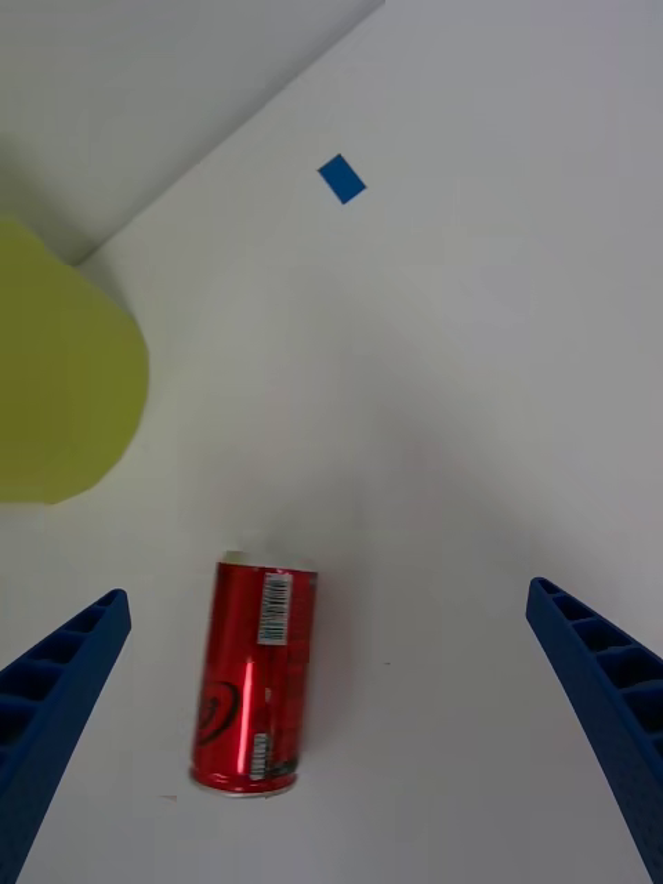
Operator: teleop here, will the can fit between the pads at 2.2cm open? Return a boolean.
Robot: False
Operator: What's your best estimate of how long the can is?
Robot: It's 10.0cm long.
